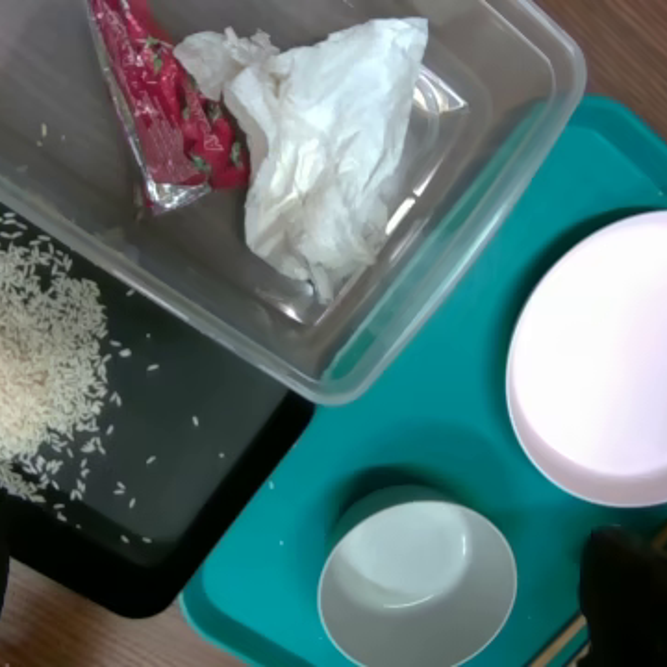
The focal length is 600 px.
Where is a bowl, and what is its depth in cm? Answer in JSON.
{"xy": [419, 567], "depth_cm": 40.6}
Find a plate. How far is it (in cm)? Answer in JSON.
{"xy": [654, 345], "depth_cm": 38.3}
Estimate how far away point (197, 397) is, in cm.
37.2
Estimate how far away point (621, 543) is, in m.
0.086
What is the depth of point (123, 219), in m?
0.342
